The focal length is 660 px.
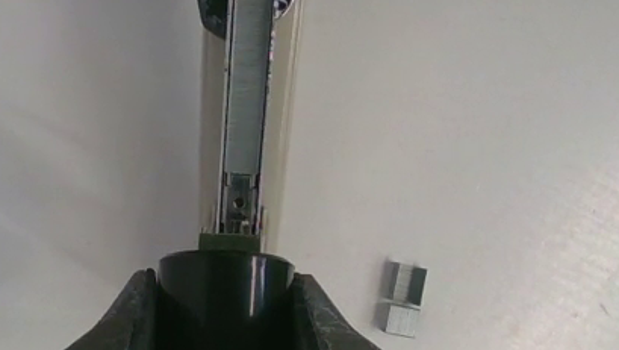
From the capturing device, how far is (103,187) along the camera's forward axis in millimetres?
276

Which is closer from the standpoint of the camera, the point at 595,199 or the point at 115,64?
the point at 115,64

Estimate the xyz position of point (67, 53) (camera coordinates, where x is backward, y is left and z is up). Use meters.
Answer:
(-0.280, 0.107, 0.053)

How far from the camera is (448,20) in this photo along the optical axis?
30.4cm

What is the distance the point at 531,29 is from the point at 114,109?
7.46 inches

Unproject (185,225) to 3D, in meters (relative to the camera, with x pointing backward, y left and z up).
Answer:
(-0.279, 0.054, -0.022)

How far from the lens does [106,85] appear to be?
0.281 meters

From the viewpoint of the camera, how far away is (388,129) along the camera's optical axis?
0.968 feet

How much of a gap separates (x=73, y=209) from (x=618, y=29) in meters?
0.256

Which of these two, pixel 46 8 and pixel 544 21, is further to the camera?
pixel 544 21

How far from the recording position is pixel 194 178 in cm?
28.1

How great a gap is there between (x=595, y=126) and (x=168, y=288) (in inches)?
9.46

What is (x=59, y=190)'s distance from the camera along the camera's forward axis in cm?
27.3

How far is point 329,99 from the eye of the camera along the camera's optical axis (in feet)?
0.962

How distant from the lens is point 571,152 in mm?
305

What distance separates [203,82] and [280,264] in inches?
5.94

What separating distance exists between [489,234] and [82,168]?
0.180 m

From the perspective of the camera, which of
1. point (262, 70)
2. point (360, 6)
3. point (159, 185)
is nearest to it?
point (262, 70)

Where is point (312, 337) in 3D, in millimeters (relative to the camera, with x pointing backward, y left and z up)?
(-103, 0, -26)

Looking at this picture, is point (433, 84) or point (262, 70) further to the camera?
point (433, 84)

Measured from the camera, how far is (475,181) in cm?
29.8

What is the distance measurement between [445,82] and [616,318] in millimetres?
128

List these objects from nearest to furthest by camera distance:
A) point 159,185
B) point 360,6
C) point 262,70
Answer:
point 262,70 < point 159,185 < point 360,6
